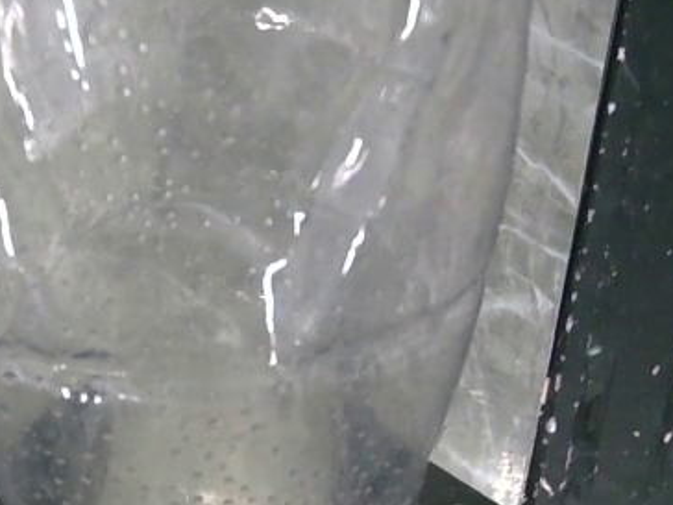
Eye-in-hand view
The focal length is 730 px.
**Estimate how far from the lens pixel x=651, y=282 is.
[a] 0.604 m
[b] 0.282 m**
[b]

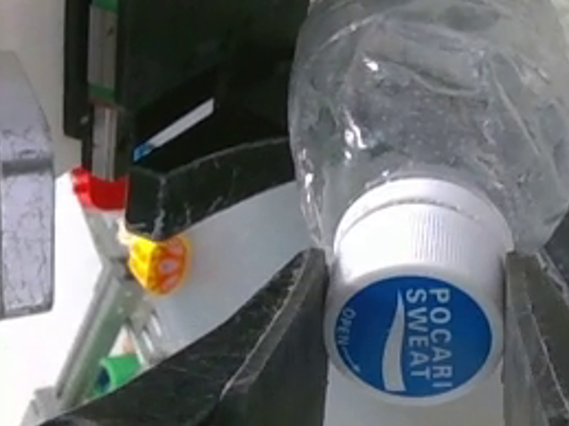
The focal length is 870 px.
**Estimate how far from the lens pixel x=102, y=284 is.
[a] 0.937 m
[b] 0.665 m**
[a]

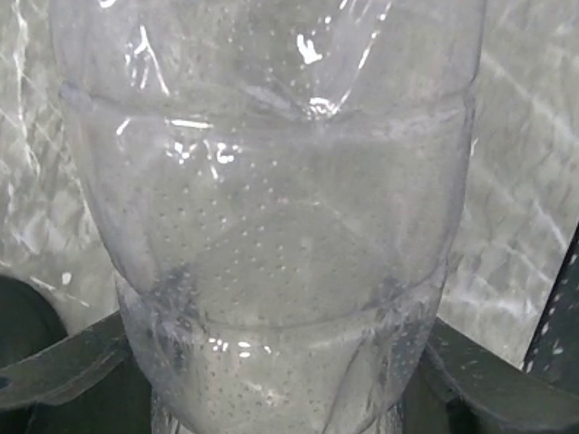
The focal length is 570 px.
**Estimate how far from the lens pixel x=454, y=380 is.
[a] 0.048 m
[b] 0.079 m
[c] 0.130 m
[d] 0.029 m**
[b]

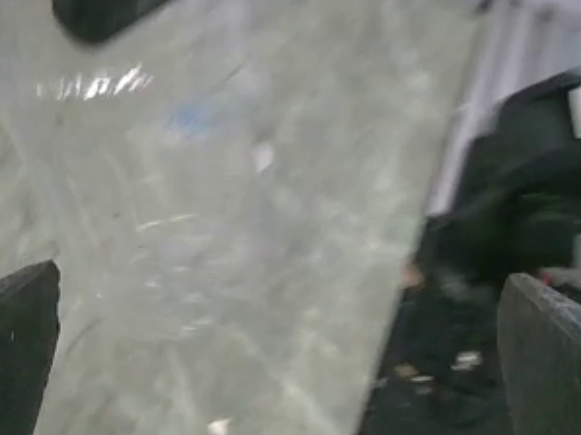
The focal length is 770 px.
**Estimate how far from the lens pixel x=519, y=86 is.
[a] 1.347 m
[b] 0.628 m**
[b]

